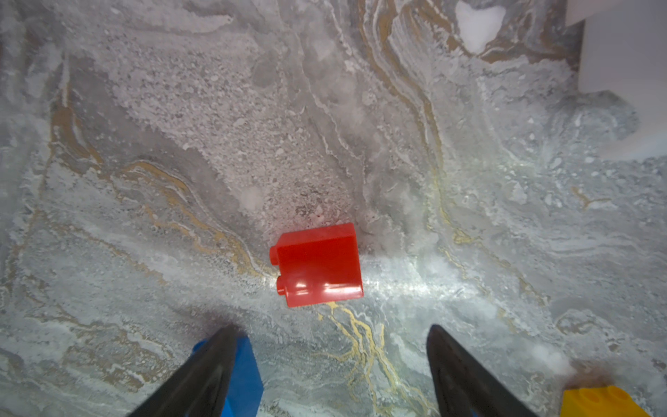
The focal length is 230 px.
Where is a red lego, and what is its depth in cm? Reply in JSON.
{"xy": [316, 255], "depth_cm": 11.0}
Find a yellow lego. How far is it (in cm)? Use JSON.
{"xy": [608, 401], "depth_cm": 13.4}
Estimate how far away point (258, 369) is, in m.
0.145
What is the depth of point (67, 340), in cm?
14.2
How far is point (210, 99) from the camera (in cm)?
10.9
